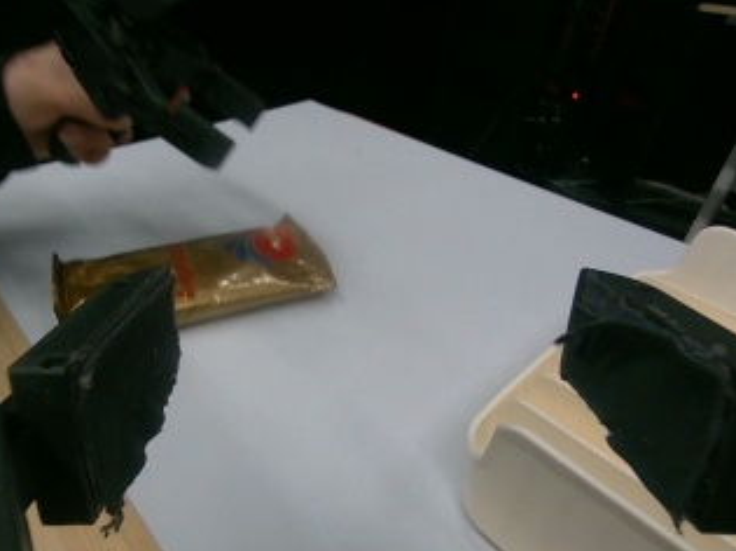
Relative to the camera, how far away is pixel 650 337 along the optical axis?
79 millimetres

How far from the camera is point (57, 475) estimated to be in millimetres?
62

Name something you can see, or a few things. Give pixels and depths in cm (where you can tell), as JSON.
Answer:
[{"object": "tray", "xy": [571, 449]}, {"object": "packet", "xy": [197, 274], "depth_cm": 35.4}]

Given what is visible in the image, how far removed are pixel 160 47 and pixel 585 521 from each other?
0.348 m

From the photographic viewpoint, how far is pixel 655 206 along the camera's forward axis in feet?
6.390

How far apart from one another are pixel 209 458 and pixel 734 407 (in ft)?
0.819

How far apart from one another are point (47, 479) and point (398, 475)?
9.01 inches

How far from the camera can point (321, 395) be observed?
0.307 meters

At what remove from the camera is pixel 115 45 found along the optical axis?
10.98 inches

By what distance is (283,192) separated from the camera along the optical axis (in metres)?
0.520

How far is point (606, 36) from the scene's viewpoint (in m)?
1.844

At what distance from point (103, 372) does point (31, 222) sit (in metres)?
0.465

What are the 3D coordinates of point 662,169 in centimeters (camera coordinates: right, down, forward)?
(110.2, -40.1, 201.6)

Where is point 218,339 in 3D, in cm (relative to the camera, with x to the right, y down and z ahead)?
(-10.2, 4.4, 33.8)

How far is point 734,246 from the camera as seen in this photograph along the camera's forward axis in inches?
12.89

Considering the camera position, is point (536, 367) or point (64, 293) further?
point (64, 293)

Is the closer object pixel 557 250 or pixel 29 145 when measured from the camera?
pixel 29 145
